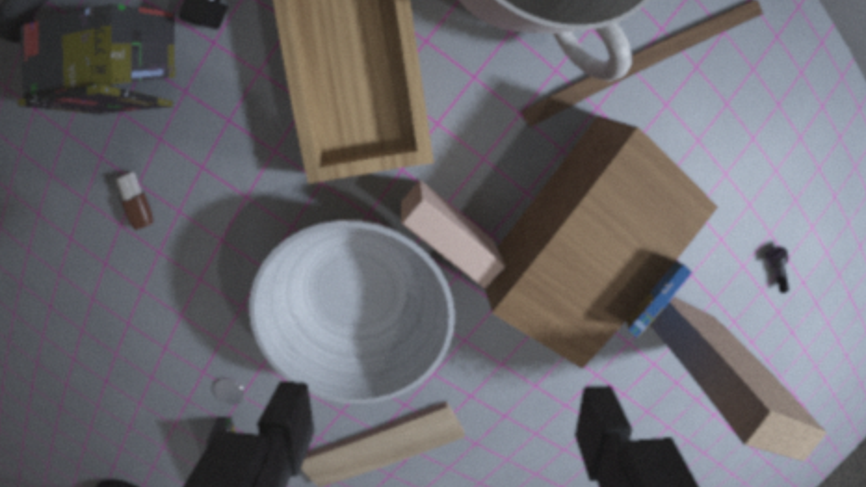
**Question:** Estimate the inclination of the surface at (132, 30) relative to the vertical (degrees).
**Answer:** 0

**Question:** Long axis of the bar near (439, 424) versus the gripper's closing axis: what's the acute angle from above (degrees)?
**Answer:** 25

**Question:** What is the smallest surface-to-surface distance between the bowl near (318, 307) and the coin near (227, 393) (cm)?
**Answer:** 7.2

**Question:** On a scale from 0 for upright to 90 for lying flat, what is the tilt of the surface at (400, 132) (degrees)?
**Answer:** 90

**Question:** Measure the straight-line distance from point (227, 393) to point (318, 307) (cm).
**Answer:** 10.9

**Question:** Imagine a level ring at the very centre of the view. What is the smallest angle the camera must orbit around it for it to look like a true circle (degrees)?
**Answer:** 20

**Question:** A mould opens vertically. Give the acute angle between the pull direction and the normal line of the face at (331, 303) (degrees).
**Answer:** 1

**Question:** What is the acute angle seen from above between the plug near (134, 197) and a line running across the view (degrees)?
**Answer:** 77

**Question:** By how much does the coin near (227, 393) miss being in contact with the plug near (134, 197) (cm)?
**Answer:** 12.6

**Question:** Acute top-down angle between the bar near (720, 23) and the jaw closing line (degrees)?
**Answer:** 30

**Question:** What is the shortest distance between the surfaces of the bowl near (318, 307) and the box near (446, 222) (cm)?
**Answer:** 0.5

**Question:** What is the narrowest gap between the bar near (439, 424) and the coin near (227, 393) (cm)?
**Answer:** 6.8

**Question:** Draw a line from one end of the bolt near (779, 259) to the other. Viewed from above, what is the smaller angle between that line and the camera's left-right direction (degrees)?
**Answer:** 57

